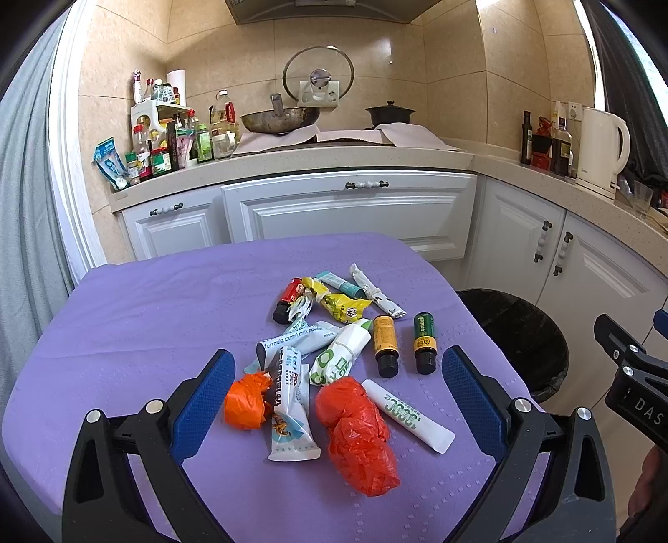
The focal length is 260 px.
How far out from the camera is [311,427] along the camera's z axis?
187mm

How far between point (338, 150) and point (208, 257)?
17.10 inches

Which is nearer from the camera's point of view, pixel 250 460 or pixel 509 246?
pixel 250 460

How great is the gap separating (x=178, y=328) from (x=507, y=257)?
2.752ft

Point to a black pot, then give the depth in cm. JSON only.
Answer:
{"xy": [390, 113], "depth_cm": 81.7}

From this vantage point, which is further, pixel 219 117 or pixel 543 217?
pixel 219 117

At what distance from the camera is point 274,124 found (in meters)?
0.739

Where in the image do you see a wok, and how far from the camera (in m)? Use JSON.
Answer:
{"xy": [280, 119], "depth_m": 0.722}

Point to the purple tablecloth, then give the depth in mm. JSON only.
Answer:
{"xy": [146, 318], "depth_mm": 308}

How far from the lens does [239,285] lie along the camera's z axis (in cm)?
37.9

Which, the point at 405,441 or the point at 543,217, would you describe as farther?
the point at 543,217

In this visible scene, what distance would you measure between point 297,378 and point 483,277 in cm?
81.6

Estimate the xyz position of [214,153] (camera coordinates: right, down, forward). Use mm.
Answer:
(-422, -435, 726)

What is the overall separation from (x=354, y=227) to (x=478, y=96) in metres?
0.756

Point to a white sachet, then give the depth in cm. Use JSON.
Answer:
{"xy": [290, 407], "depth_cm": 17.7}

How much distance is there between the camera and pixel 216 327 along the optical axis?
0.972 feet

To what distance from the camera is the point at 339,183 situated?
25.60 inches

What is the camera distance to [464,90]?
2.469 feet

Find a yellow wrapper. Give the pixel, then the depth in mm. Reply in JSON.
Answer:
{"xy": [340, 305], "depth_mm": 303}

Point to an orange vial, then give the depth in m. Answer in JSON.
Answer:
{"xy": [385, 341], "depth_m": 0.246}

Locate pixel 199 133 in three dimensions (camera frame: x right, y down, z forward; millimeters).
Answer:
(-501, -535, 720)

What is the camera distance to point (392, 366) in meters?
0.225

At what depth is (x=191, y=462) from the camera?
0.484 ft
